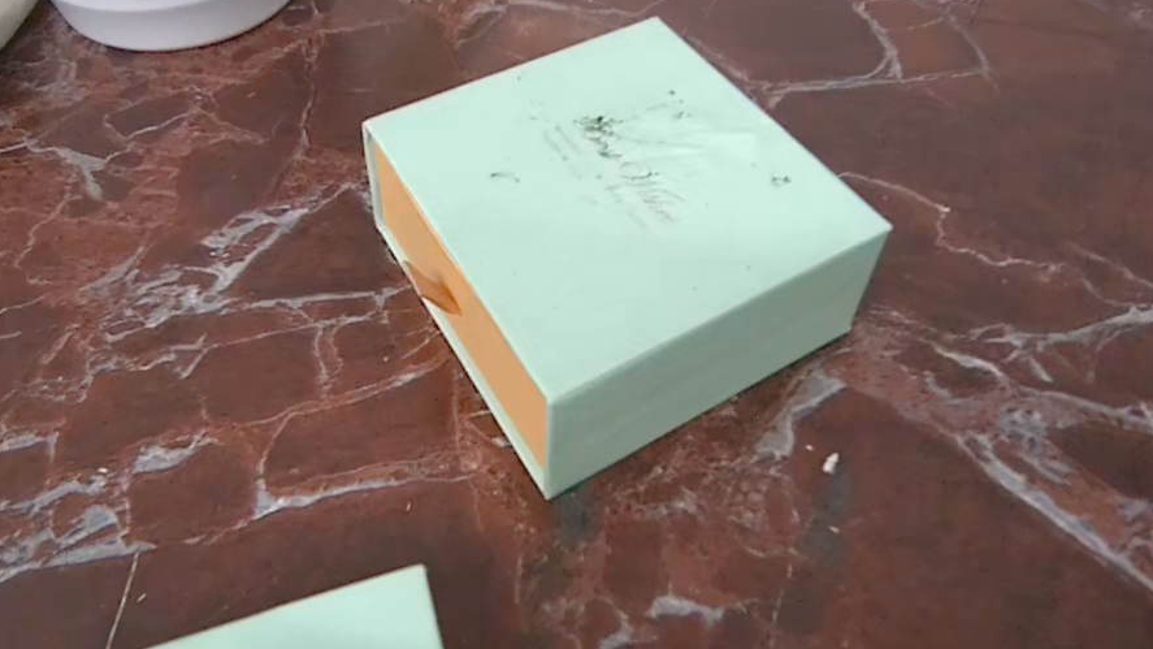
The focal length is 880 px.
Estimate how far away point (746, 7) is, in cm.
31.7
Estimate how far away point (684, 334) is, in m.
0.179
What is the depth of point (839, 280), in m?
0.200
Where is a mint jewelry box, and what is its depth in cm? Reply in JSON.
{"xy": [633, 250], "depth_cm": 19.3}
